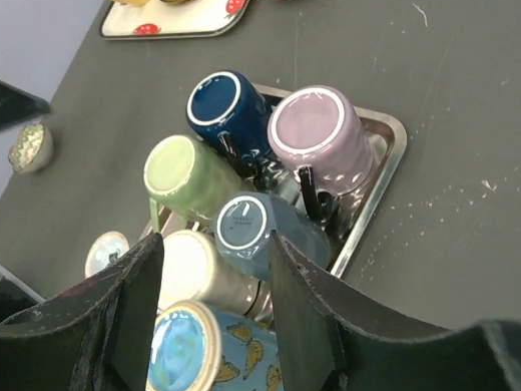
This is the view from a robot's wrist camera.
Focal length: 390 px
Assuming the lens faces south, is the dark blue mug @ 228,114 east or west of the lilac mug @ 318,137?

east

Panning a tight window horizontally from the lilac mug @ 318,137 toward the dark blue mug @ 228,114: is that a pan to the left or right?

left

Suppose someone pokes the metal tray @ 387,134 so it slides right in the picture; does it go toward the centre or away from the centre of the frame?

away from the centre

